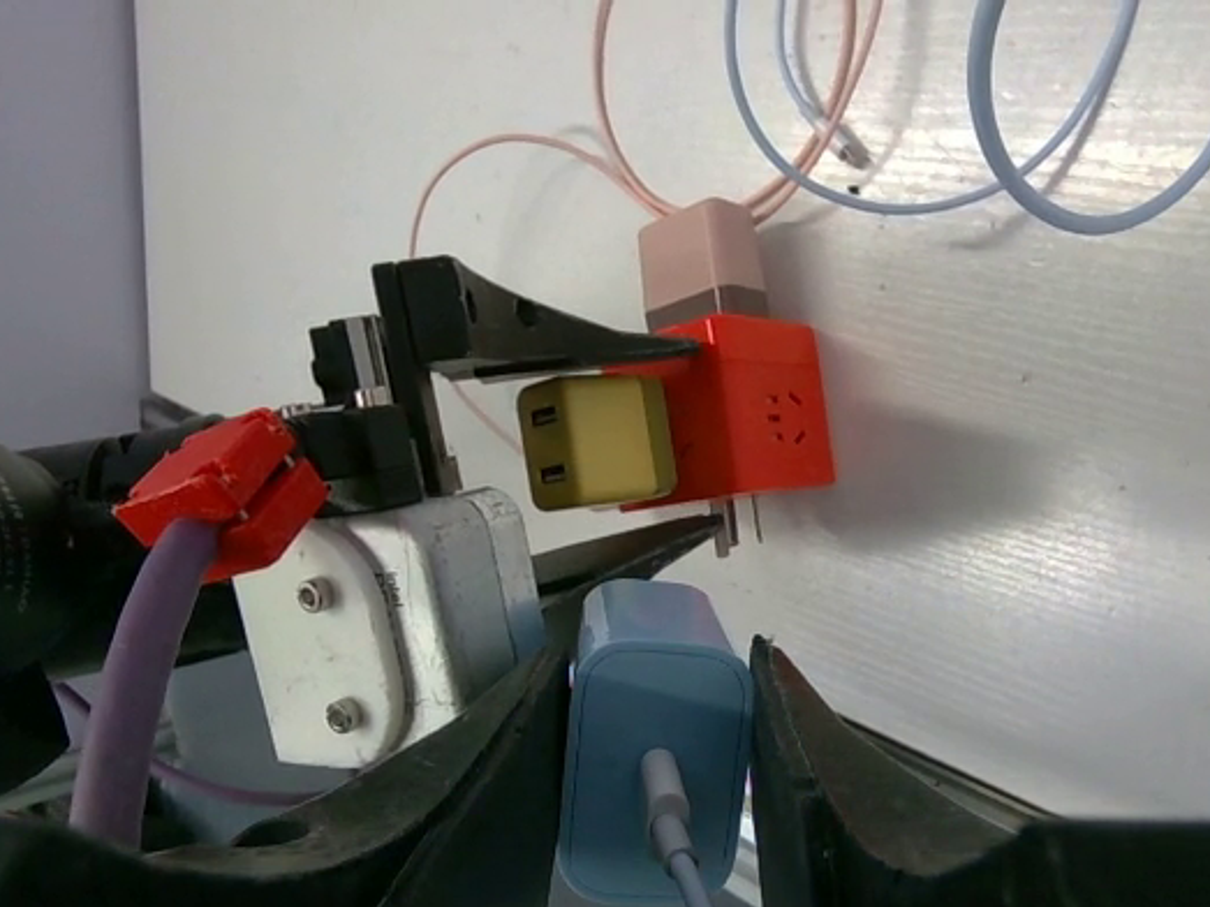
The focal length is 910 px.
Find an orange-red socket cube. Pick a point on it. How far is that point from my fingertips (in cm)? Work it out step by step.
Where the fingertips would meet: pixel (657, 663), depth ≈ 14.9 cm
Orange-red socket cube: pixel (746, 403), depth ≈ 29.2 cm
Forward = object depth − fingertip depth = 29.2 − 14.9 = 14.3 cm
Right of the fingertips ≈ 2.3 cm
Down from the fingertips ≈ -6.6 cm
Total distance = √(forward² + right² + down²) = √(14.3² + 2.3² + (-6.6)²) = 15.9 cm
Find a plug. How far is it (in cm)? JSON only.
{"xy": [662, 683], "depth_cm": 13.6}
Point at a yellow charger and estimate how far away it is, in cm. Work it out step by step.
Pixel: (595, 433)
Opposite edges: (523, 450), (670, 429)
Apparent size = √((670 − 523)² + (450 − 429)²) = 148 px
True size ≈ 4.6 cm
Depth = focal length × true size / apparent size = 910 × 4.6 / 148 = 28.3 cm
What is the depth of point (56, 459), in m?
0.211
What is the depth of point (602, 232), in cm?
39.4
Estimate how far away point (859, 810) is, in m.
0.081
